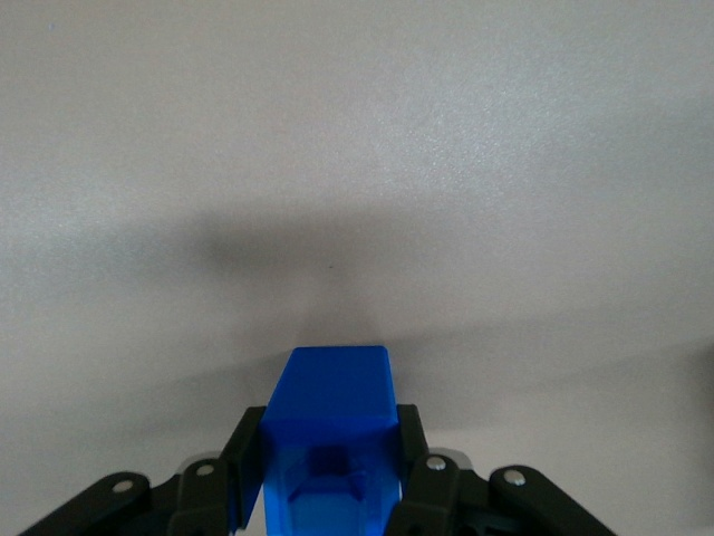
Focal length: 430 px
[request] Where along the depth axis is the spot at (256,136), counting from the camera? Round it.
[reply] 0.19 metres
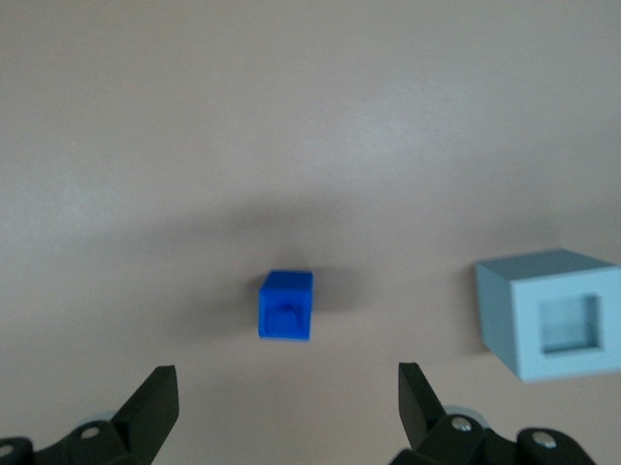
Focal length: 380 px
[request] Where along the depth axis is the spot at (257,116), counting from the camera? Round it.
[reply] 0.37 metres
